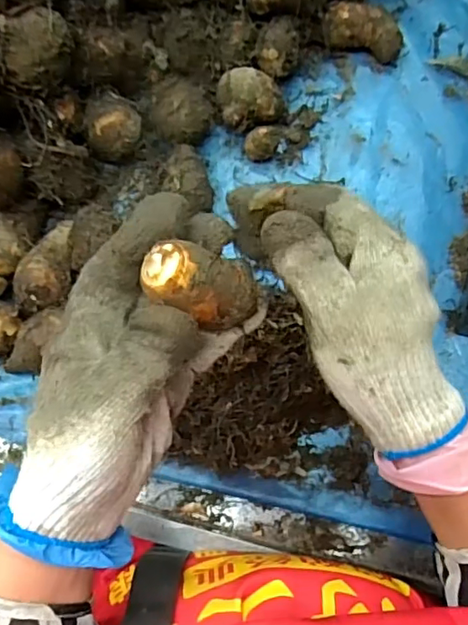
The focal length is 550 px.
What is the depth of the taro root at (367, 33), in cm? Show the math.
Endpoints: (321, 21), (402, 42)
Actual size ≈ 6.8 cm
Apparent size = √((402 - 321)² + (42 - 21)²) = 84 px
Depth = focal length × actual size / apparent size = 550 × 6.8 / 84 = 44.5 cm
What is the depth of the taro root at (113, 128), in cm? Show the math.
Endpoints: (113, 94), (113, 162)
Actual size ≈ 5.3 cm
Apparent size = 162 - 94 = 68 px
Depth = focal length × actual size / apparent size = 550 × 5.3 / 68 = 42.9 cm
